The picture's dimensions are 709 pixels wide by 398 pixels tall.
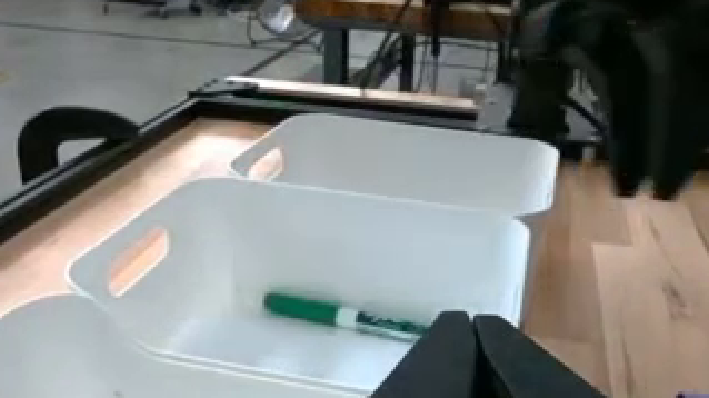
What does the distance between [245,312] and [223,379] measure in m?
0.141

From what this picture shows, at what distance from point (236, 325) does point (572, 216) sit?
11.87 inches

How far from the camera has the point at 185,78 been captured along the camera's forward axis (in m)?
3.487

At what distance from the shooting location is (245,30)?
167.12 inches

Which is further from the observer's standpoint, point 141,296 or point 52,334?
point 141,296

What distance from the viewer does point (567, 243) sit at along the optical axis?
537mm

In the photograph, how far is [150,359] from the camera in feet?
0.977

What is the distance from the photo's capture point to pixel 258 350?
0.396 metres

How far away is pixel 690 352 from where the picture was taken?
40.2cm

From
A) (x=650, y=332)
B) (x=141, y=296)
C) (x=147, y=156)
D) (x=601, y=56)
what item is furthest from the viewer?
(x=147, y=156)

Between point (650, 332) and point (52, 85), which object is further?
point (52, 85)

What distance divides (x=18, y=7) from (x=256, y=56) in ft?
7.053

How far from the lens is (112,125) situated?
657mm

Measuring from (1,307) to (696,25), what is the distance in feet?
1.313

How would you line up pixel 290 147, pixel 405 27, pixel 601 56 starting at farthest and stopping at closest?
pixel 405 27 → pixel 290 147 → pixel 601 56

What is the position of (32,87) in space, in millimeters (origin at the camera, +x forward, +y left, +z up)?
(3499, 1488, 514)

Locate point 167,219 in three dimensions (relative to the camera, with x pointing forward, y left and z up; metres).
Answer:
(0.400, 0.100, -0.011)

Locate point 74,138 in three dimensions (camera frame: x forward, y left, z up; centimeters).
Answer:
(65.5, 24.3, 5.2)

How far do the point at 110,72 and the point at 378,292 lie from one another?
3.455 meters

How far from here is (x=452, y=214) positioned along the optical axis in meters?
0.383

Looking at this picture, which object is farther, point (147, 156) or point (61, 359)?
point (147, 156)

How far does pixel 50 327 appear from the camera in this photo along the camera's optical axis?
0.964 feet

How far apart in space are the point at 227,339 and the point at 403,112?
46.4cm
